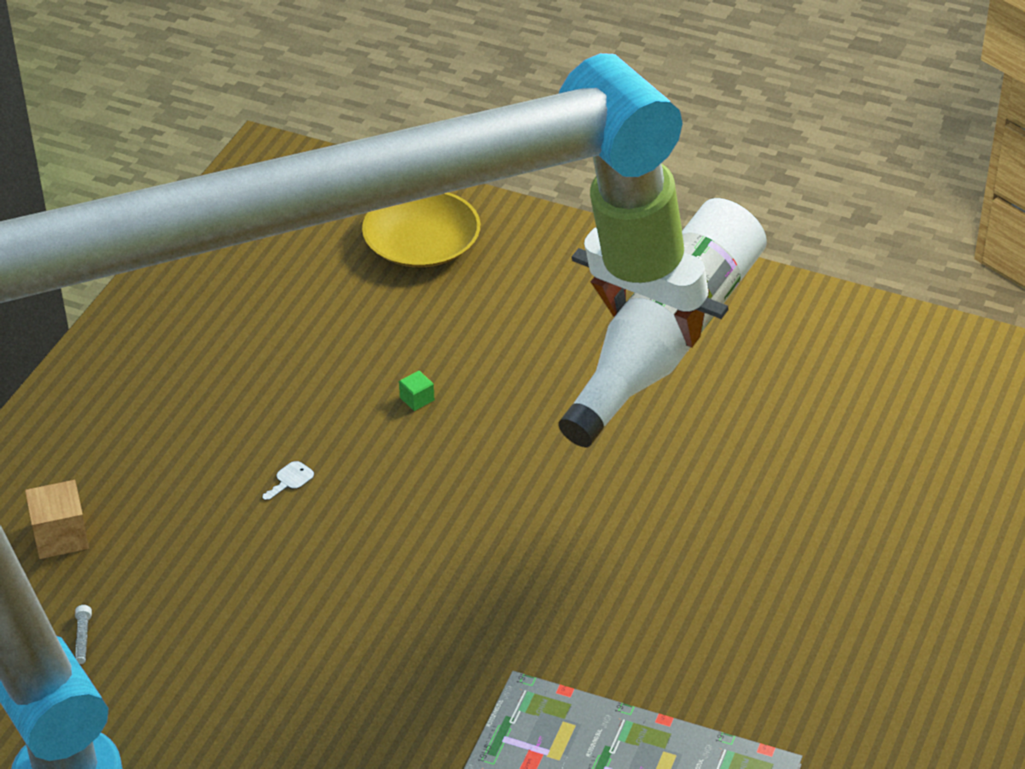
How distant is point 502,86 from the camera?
3.784 meters

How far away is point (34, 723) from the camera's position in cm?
162.0

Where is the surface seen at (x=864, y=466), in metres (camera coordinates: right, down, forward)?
(0.296, 0.069, 1.978)

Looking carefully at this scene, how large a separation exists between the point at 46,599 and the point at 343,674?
25.5 cm

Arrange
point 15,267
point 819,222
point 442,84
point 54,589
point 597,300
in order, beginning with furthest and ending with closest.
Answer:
point 442,84
point 819,222
point 597,300
point 54,589
point 15,267

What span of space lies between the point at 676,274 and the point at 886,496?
343 mm

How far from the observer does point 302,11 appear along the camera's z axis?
3.944 m

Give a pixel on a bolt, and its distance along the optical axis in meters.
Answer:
[82,631], 1.844 meters

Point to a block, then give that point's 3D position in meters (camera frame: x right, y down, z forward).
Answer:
(57, 519), at (-0.365, 0.108, 1.890)

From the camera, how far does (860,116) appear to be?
3.715m

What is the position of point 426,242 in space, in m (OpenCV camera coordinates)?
(-0.080, -0.132, 2.192)

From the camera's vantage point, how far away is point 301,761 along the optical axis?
176.2 centimetres

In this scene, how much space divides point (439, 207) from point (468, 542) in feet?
1.376

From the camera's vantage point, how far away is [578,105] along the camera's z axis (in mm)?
1595

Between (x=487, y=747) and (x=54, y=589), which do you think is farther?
(x=54, y=589)

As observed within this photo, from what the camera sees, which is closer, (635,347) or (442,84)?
(635,347)

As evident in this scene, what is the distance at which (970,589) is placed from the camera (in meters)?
1.878

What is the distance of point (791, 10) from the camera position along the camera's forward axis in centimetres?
392.9

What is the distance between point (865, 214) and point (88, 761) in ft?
6.860
